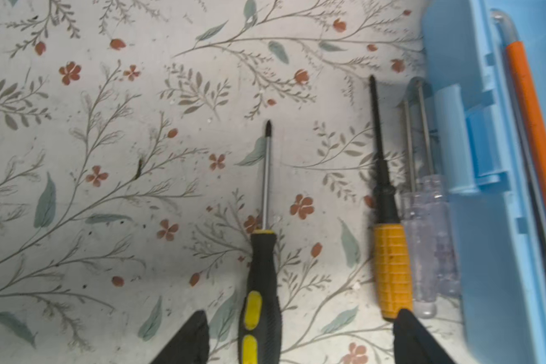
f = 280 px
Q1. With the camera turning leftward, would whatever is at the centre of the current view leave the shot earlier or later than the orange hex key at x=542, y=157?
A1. Later

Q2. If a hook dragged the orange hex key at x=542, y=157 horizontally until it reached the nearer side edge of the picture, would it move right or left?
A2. Right

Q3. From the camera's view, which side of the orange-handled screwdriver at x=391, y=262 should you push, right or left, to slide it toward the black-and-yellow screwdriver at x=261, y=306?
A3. Right

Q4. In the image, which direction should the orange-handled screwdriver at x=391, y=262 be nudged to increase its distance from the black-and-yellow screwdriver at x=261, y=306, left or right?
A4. Right

